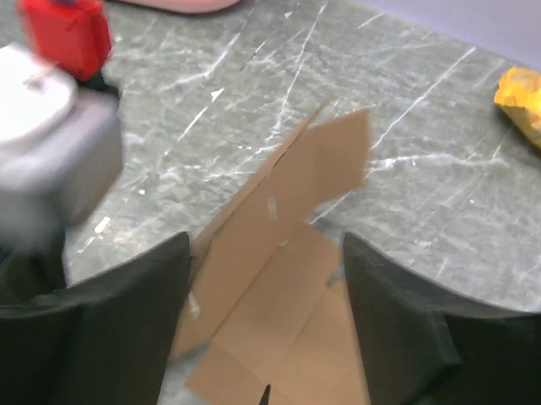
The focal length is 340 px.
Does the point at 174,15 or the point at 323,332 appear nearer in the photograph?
the point at 323,332

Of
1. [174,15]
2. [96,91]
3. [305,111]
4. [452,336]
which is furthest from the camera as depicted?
[174,15]

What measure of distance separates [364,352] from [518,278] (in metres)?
0.324

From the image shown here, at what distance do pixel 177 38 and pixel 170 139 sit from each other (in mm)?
180

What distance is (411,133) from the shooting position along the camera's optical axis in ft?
1.384

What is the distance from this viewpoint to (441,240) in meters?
0.357

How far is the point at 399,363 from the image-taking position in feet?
0.248

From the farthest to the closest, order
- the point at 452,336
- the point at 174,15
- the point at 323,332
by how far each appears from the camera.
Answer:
1. the point at 174,15
2. the point at 323,332
3. the point at 452,336

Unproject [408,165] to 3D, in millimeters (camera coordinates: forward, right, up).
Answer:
(400, 164, 44)

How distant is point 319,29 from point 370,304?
502 millimetres

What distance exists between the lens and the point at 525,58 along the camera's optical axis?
48.9 cm

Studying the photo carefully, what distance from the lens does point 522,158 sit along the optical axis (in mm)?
411

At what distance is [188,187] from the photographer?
37.6 centimetres

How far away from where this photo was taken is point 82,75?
0.339 ft

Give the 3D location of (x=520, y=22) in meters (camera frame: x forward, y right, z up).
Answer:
(0.462, 0.349, 0.251)

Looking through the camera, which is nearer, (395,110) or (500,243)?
(500,243)

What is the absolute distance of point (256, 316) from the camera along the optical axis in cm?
31.4

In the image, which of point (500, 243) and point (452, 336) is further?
point (500, 243)

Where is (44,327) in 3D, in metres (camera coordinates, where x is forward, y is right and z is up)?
(0.057, -0.037, -0.021)

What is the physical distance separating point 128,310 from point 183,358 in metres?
0.239

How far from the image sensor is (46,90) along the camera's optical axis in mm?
92

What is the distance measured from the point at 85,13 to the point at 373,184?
0.335 m

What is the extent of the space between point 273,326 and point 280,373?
0.128 ft
